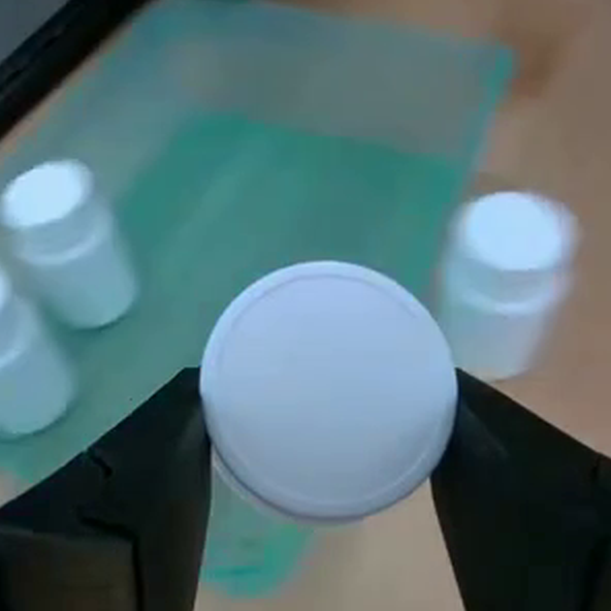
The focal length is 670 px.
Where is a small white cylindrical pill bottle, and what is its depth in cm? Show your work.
Pixel: (329, 397)
Endpoints: (318, 261), (338, 522)
Size in the image = sqrt((338 - 318)^2 + (522 - 261)^2) = 262 px
Real size: about 3.6 cm
Distance from the camera = focal length * real size / size in the image = 670 * 3.6 / 262 = 9.2 cm
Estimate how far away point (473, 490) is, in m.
0.08
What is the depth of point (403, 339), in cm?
9.4
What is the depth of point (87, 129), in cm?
33.6
